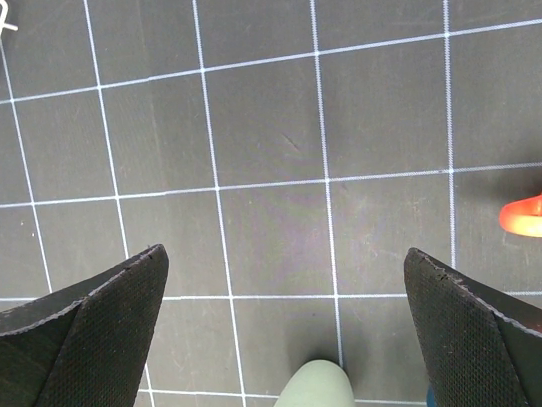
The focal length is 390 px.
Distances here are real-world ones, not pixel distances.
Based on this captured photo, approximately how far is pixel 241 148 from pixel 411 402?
0.287 meters

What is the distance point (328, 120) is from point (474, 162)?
126mm

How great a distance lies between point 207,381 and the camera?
0.413m

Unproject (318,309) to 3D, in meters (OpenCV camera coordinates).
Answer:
(0.045, 0.100, 0.367)

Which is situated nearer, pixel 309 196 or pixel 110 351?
pixel 110 351

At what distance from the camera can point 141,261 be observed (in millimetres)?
128

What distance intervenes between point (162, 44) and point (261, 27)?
0.311 feet

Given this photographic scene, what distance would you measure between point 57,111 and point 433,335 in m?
0.412

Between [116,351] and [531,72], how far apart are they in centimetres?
33.6

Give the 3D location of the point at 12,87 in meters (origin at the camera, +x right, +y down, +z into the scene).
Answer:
(-0.264, -0.119, 0.412)

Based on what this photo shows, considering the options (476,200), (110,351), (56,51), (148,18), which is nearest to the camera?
(110,351)

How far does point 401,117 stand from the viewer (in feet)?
1.053

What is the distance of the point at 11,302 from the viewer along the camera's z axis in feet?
1.515

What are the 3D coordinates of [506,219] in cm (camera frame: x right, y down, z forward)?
(15.2, 1.0, 24.4)

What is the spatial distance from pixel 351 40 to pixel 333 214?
0.148 metres

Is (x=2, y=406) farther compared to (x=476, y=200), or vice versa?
(x=476, y=200)

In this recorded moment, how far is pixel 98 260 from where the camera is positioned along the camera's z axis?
1.382 feet

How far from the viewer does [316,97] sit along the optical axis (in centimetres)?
33.6

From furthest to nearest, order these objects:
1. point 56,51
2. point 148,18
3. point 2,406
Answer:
point 56,51 > point 148,18 > point 2,406

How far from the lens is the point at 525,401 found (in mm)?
70

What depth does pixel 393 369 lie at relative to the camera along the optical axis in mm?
359

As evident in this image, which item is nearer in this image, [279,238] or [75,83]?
[279,238]

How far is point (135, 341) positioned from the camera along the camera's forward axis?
0.122m
